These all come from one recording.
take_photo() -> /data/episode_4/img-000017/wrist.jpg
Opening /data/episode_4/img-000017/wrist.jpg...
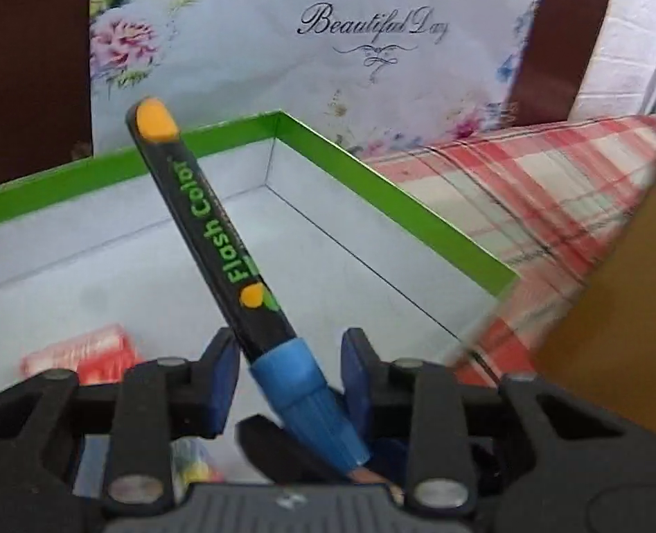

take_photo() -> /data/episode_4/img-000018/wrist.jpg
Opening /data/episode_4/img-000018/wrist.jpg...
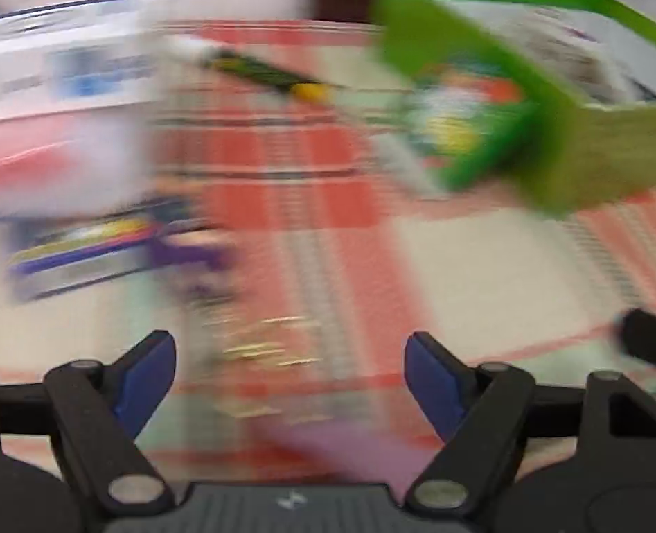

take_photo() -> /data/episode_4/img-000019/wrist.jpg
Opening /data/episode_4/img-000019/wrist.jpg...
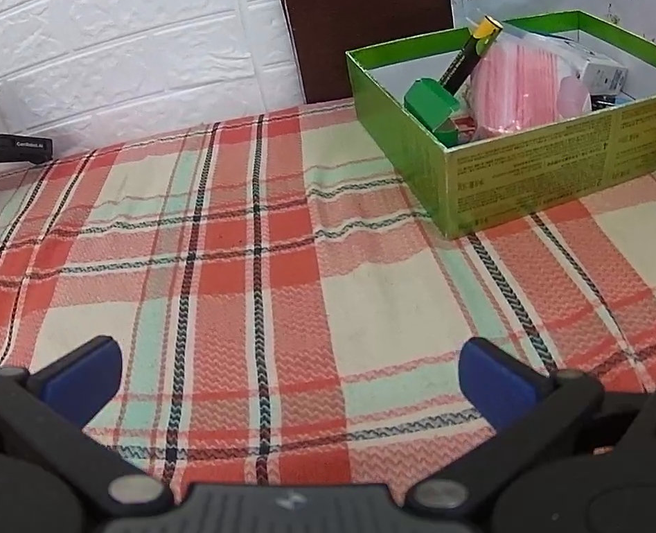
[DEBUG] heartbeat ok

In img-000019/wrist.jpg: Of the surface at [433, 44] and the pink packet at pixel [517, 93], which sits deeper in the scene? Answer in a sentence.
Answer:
Ranking the surface at [433, 44] and the pink packet at pixel [517, 93] by depth, the farther comes out as the surface at [433, 44].
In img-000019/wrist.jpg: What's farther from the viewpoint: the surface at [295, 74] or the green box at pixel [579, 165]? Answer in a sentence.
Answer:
Of the surface at [295, 74] and the green box at pixel [579, 165], the one farther from the camera is the surface at [295, 74].
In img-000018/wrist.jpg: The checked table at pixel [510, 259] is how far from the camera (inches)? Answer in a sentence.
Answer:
The camera sees the checked table at pixel [510, 259] at a depth of 9 inches.
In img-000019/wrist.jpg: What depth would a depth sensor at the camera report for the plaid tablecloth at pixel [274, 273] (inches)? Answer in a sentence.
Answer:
The scene depth at the plaid tablecloth at pixel [274, 273] is 13 inches.
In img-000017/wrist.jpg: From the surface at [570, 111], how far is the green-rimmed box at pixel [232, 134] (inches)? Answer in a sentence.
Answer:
distance from the surface at [570, 111] to the green-rimmed box at pixel [232, 134] is roughly 23 inches
